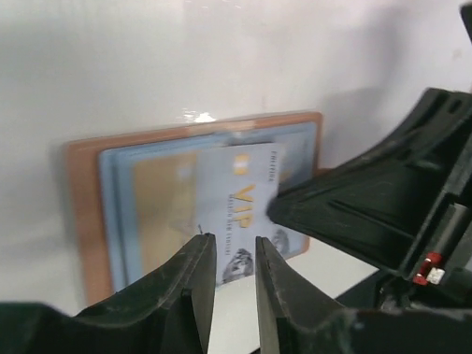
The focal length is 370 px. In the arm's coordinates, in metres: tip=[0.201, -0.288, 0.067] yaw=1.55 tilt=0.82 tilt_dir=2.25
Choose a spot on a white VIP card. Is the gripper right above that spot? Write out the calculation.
White VIP card: at (237, 177)
Spot straight below the gripper: (172, 200)
Offset right in the picture ≈ 0.040 m
Offset up in the picture ≈ 0.005 m
Picture right, in the arm's axes = (cos(yaw), sin(yaw)) = (cos(1.55), sin(1.55)) = (0.021, 1.000)
Picture up, in the arm's axes = (-sin(yaw), cos(yaw)) = (-1.000, 0.021)
Move = offset right × picture right + offset up × picture up = 0.040 × (0.021, 1.000) + 0.005 × (-1.000, 0.021) = (-0.004, 0.040) m
Goal = tip + move = (0.201, -0.288) + (-0.004, 0.040) = (0.197, -0.248) m
Length of the move = √((-0.004)² + 0.040²) = 0.040 m
Lined up (within 0.02 m)? 0.040 ≥ 0.02, so no
